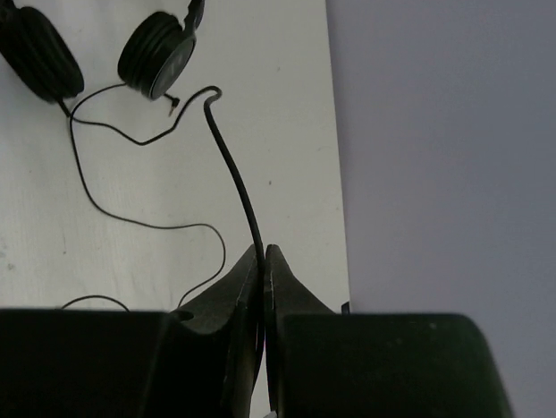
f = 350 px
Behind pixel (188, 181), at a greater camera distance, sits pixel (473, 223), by 11.4 centimetres.
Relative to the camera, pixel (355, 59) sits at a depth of 71.8 centimetres.
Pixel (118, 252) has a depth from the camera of 41.6 centimetres.
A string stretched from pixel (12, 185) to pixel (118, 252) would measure 12.7 centimetres.
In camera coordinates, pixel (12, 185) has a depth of 34.4 centimetres.
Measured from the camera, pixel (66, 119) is 38.2 centimetres away.
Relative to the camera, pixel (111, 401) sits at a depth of 3.0 centimetres.
